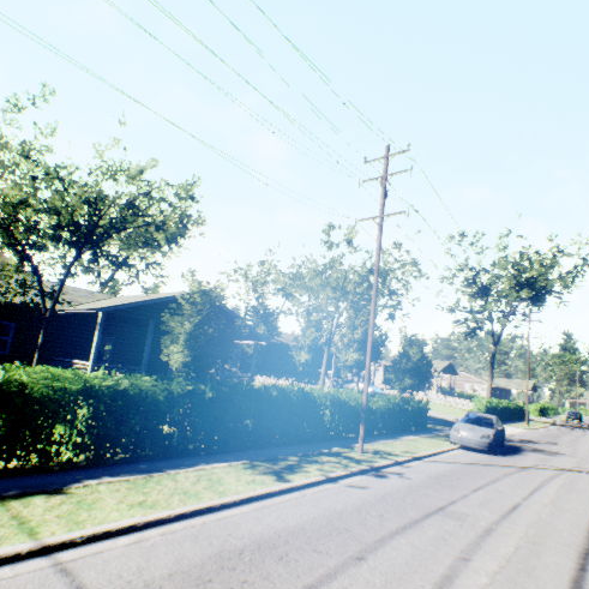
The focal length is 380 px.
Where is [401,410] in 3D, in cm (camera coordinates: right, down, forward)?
(589, 648, 2039)

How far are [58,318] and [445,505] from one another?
839 inches

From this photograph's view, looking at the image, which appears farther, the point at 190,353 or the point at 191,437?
the point at 190,353

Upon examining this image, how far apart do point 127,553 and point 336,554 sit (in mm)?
2935

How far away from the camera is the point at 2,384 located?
769 cm

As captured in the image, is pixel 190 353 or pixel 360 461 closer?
pixel 360 461

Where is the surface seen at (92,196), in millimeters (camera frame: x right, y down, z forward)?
(-5570, -2663, 11214)

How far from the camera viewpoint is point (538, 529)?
7.36 metres

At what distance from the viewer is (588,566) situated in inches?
229

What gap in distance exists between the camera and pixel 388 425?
1929cm

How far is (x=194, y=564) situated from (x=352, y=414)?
1245cm

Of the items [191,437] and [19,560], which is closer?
[19,560]

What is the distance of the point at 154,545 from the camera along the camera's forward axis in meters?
5.42

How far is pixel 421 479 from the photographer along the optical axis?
1071 centimetres

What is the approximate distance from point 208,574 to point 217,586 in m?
0.31

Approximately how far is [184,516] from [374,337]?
929 inches

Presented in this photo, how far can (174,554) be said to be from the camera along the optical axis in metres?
5.19

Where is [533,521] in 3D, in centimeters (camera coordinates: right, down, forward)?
(524, 500, 785)

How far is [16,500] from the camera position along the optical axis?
6300mm

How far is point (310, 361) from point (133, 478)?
2476 cm

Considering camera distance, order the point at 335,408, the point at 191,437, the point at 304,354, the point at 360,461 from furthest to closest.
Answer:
1. the point at 304,354
2. the point at 335,408
3. the point at 360,461
4. the point at 191,437

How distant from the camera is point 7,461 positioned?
7743mm

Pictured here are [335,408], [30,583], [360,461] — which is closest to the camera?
[30,583]
